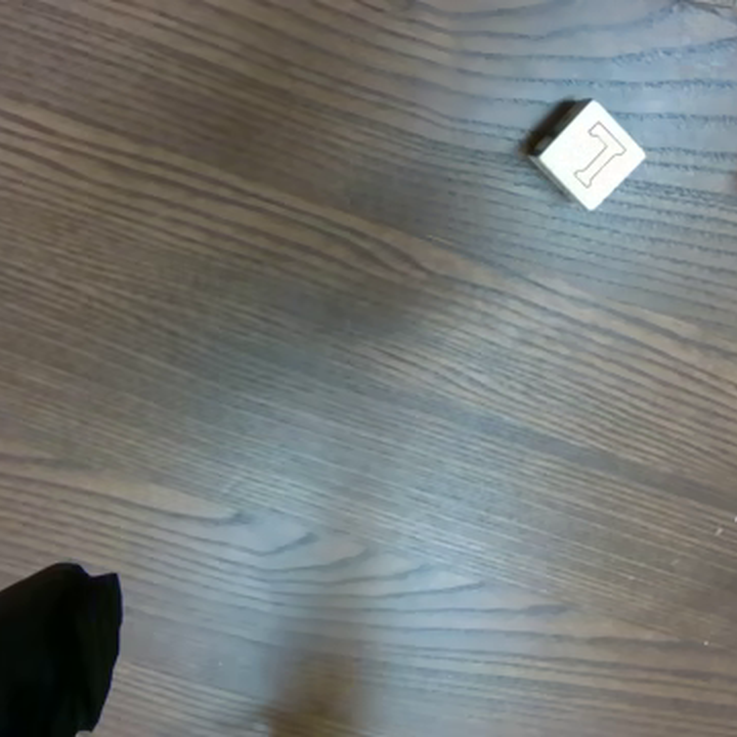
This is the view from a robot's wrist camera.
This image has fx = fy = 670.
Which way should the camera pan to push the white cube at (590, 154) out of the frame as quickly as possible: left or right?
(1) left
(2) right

1

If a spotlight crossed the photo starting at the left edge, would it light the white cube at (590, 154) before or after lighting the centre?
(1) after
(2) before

1

